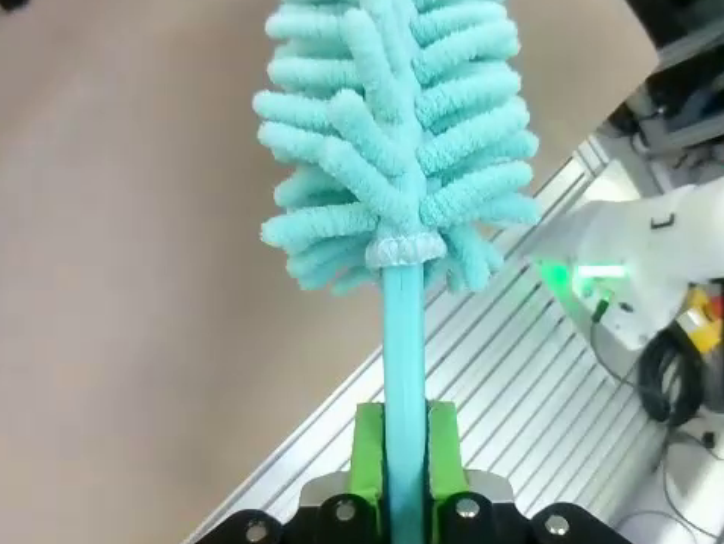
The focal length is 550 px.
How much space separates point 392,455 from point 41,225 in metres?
0.358

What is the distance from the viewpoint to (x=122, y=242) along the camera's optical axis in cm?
38.9

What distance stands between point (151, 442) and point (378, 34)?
1.197 ft

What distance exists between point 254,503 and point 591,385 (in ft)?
1.552

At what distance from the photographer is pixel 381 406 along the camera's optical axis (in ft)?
0.446

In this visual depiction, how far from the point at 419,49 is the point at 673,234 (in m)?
0.561

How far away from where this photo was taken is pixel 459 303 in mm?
642

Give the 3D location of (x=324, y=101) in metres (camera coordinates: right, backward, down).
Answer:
(-0.008, -0.115, -0.037)

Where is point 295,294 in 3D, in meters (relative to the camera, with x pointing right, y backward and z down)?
(-0.053, -0.434, 0.017)

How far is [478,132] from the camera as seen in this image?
0.376 ft

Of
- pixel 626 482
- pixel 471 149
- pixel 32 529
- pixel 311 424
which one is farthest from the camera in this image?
pixel 626 482

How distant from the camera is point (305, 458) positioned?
0.569 m

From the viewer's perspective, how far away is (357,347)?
44.8 cm

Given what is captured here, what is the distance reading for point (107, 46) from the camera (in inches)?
15.49

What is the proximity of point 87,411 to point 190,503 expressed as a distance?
10.6cm

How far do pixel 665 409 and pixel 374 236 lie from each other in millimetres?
822

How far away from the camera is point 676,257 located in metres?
0.569

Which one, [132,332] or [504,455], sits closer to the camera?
[132,332]

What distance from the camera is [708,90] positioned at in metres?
1.707

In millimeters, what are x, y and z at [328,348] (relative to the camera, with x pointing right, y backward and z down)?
(-27, -439, 61)

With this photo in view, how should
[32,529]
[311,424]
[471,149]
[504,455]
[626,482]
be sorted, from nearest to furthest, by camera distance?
[471,149], [32,529], [311,424], [504,455], [626,482]

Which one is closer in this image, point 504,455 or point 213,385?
point 213,385
